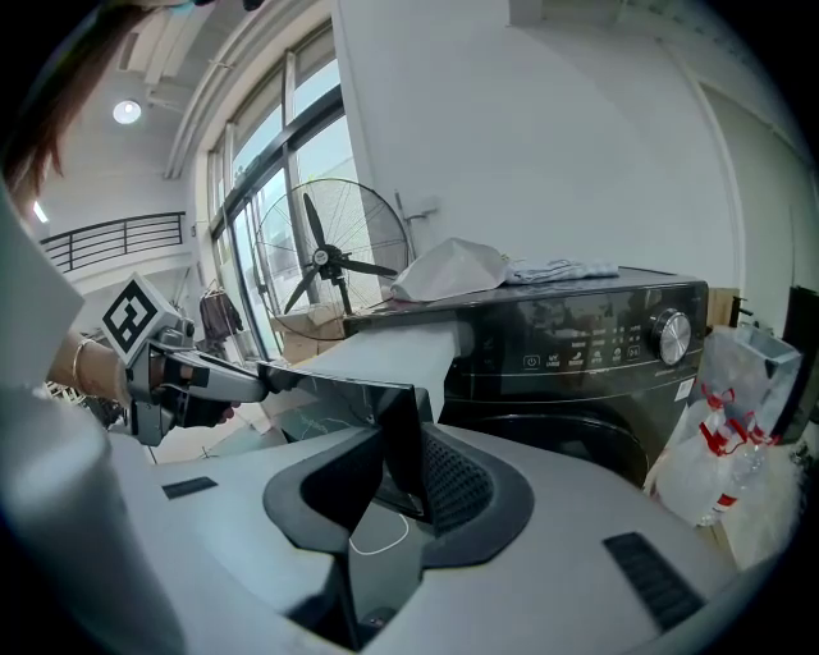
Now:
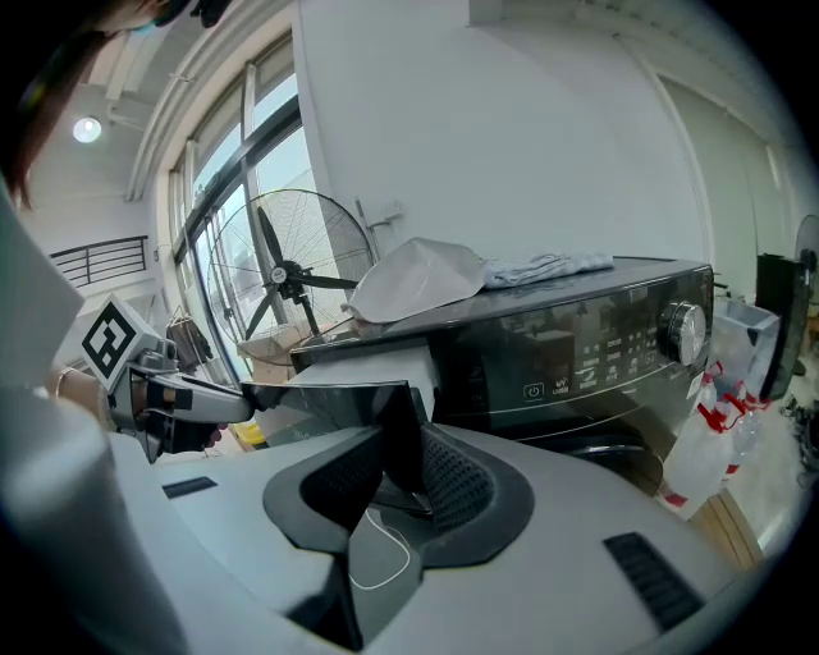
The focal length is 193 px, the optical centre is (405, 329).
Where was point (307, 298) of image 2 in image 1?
[344, 281]
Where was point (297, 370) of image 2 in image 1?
[342, 337]
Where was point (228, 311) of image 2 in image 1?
[262, 287]
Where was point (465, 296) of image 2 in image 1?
[488, 287]
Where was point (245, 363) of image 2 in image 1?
[274, 338]
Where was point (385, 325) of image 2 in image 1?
[424, 303]
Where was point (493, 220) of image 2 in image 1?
[524, 222]
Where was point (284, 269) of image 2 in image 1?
[326, 252]
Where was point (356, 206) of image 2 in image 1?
[395, 199]
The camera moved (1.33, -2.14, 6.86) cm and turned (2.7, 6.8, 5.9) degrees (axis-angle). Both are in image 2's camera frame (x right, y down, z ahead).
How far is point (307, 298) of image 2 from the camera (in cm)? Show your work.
In image 1: (344, 281)
Lens distortion: small
Corrected for the turn = (344, 281) rotated by (-2.7, -6.8, -5.9) degrees = (314, 296)
Shift in x = 314 − 307 = 7 px, too small to triangulate
Estimated depth ≈ 82.5 cm
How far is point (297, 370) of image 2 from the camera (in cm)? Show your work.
In image 1: (342, 337)
Lens distortion: too large to triangulate
Estimated depth ≈ 26.0 cm
